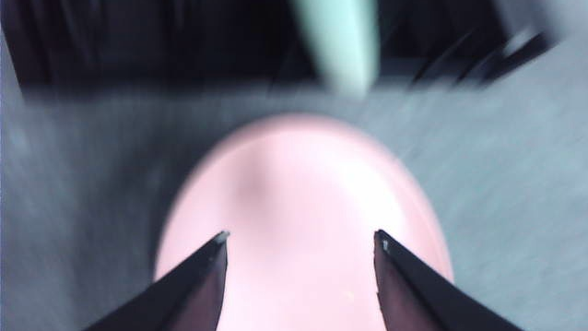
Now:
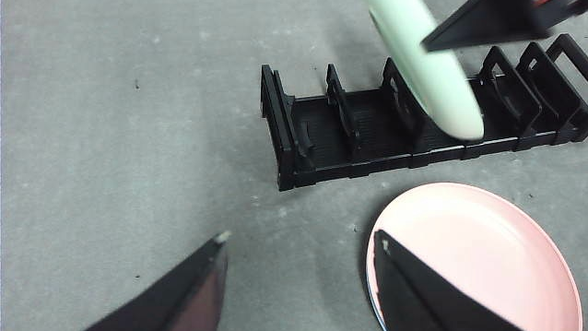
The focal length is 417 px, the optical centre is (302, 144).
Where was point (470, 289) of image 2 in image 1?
[322, 283]
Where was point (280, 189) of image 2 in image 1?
[24, 92]
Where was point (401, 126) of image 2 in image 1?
[268, 20]
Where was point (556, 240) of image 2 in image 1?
[438, 212]
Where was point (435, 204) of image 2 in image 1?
[297, 151]
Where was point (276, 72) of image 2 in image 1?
out of view
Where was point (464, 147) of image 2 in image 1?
hidden
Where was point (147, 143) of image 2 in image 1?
out of view
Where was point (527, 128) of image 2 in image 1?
[438, 58]
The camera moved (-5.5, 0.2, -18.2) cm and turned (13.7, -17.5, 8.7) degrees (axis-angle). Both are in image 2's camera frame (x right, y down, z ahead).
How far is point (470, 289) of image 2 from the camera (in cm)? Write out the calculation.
In image 1: (322, 283)
Lens distortion: small
With the camera's turn undone = (322, 283) rotated by (-13.7, 17.5, -8.7) degrees = (502, 406)
Parallax in y = 406 - 289 = 117 px
Pixels from centre = 406 - 144 = 262 px
Depth = (focal length * move down - pixels from centre * move ahead) / parallax = (417 * 0.2 - 262 * (-18.2)) / 117 = (83.4 - (-4768.4)) / 117 = 4851.8 / 117 = 41.5 cm
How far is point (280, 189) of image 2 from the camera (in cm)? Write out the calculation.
In image 1: (24, 92)
Lens distortion: small
With the camera's turn undone = (24, 92) rotated by (-13.7, 17.5, -8.7) degrees = (182, 221)
Parallax in x = 182 - 280 = -98 px
Pixels from centre = 182 - 302 = -120 px
Depth = (focal length * move right - pixels from centre * move ahead) / parallax = (417 * (-5.5) - (-120) * (-18.2)) / (-98) = (-2293.5 - 2184) / (-98) = -4477.5 / (-98) = 45.7 cm
